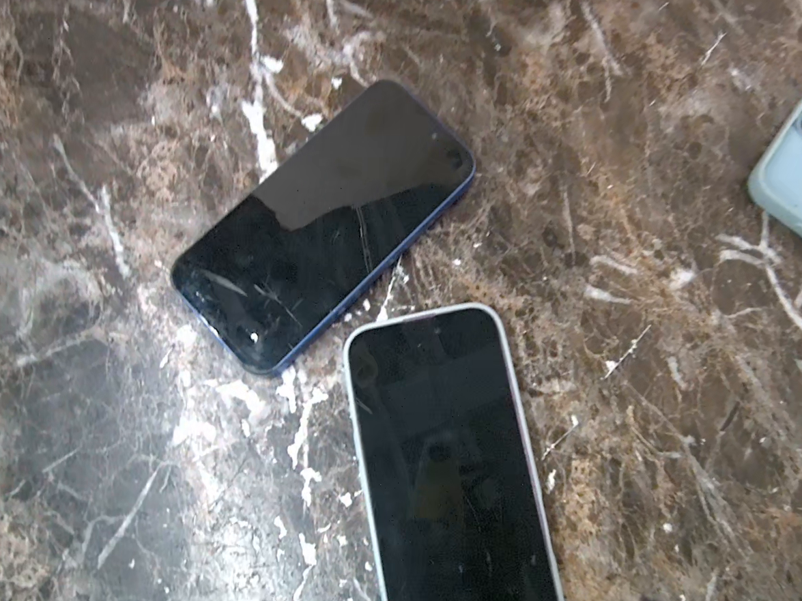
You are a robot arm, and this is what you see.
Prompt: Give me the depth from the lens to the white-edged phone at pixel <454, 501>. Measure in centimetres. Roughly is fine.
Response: 20 centimetres, roughly.

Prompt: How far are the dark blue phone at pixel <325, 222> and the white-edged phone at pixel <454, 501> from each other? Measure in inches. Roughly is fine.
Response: About 5 inches, straight-line.

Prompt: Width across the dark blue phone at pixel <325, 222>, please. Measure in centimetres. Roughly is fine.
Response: Something like 7 centimetres.

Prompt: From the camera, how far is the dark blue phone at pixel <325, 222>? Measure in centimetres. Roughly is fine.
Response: Estimated at 22 centimetres.

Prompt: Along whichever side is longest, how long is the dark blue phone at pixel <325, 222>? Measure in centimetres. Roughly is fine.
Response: It comes to about 15 centimetres.

